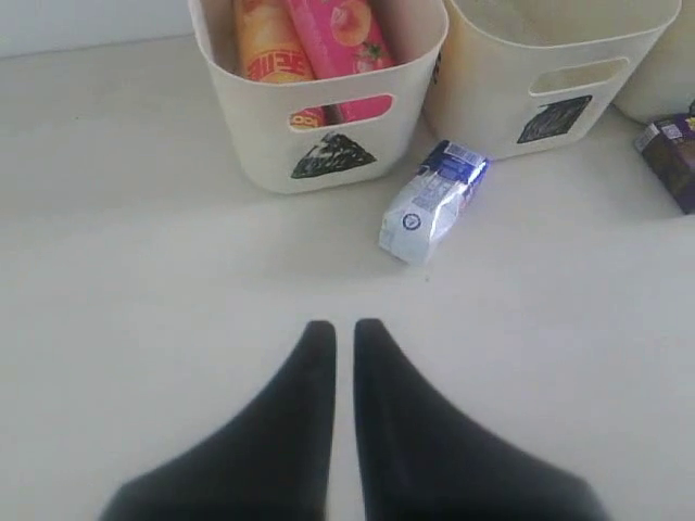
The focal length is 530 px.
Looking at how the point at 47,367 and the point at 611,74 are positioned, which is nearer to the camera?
the point at 47,367

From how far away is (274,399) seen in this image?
8.1cm

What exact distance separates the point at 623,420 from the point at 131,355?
1.181ft

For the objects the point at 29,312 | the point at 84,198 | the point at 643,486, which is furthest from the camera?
the point at 84,198

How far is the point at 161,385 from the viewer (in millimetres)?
386

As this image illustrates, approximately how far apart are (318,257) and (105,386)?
18.4 centimetres

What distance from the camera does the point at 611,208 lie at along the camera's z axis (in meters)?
0.486

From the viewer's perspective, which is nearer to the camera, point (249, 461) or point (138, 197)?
point (249, 461)

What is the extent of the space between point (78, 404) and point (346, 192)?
0.266 m

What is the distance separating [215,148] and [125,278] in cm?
14.8

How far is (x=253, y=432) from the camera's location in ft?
0.232

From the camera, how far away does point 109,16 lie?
0.542m

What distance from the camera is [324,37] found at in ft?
1.481

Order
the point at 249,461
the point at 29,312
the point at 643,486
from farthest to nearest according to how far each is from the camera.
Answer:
the point at 29,312, the point at 643,486, the point at 249,461

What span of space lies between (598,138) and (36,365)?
1.729 ft

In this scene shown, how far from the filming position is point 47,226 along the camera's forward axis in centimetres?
44.9

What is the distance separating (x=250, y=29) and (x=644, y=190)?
39.4 cm

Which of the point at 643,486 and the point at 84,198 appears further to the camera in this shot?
the point at 84,198

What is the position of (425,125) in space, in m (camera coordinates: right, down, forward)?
(0.079, -0.109, 0.527)

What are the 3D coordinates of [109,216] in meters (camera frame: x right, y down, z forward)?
(-0.200, -0.017, 0.457)

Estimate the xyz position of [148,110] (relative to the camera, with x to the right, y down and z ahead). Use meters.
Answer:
(-0.191, -0.122, 0.522)

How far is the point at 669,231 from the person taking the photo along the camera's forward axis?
0.476 m

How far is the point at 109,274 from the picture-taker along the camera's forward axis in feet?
1.408
